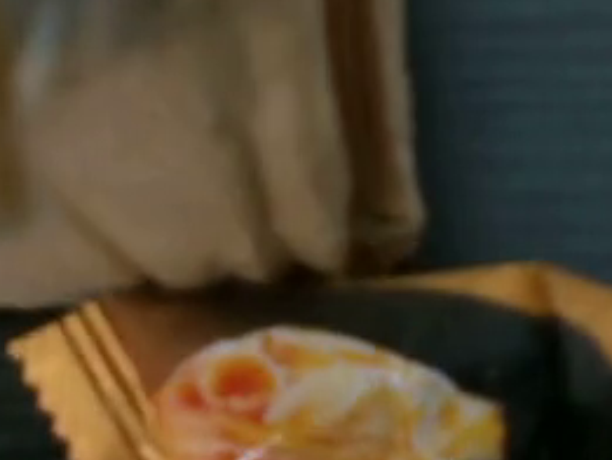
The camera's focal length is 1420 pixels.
What is the distance between the camera and the point at (451,153)? A rough figure will do. Don't use digits.
One hundred seventy-three millimetres.
Estimate how far from the lens the point at (451,141) is. A rough figure will do. Don't use digits.
One hundred seventy-three millimetres.
Estimate depth: the point at (505,137). A rough figure will do. Don't use digits.
One hundred seventy-three millimetres.
depth from camera for the point at (594,41)
A rough figure will do. Don't use digits.
One hundred seventy-six millimetres.
What's the range from the camera to the point at (517,55)? A rough figure will do. Don't use digits.
One hundred seventy-six millimetres.
how far away is the point at (500,71) from the camera in this shot
A rough figure will do. Don't use digits.
One hundred seventy-five millimetres.
Based on this photo, what's the distance between the point at (451,141) and the point at (500,71)? A rough figure will do. Don't use digits.
Eleven millimetres.
